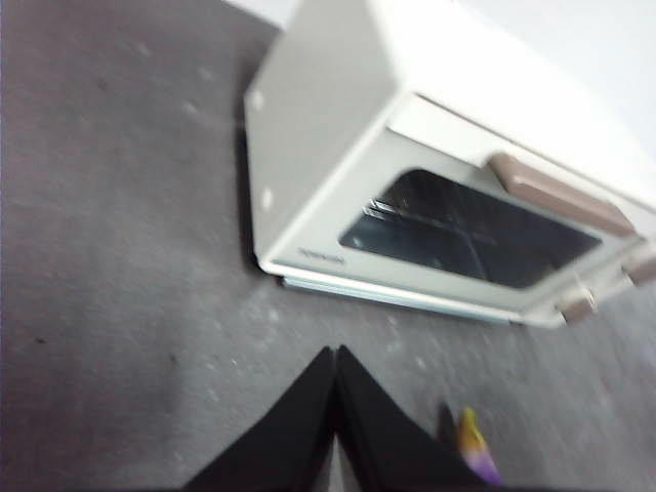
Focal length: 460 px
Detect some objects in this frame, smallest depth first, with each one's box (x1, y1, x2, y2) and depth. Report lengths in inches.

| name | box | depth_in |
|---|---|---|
| white toaster oven | [245, 0, 656, 327] | 10.9 |
| yellow and purple object | [457, 408, 501, 485] | 14.3 |

